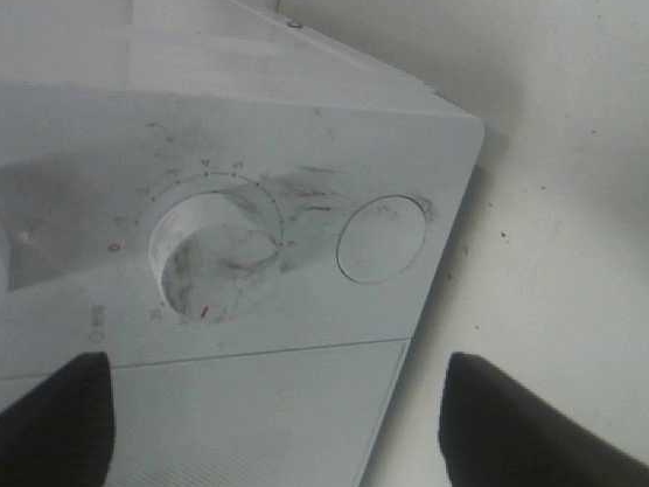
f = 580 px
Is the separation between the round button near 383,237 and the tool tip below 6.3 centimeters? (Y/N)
N
